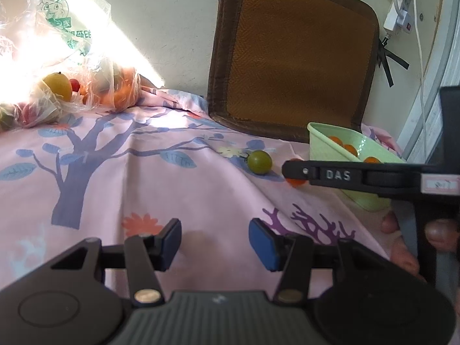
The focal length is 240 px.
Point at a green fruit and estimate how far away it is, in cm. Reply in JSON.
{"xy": [258, 160], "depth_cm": 25.2}
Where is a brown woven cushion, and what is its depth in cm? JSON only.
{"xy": [294, 58], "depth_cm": 41.4}
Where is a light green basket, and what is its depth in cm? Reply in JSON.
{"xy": [323, 148], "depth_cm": 29.7}
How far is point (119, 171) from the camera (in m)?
0.20
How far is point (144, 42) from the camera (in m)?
0.37
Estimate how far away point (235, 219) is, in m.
0.20
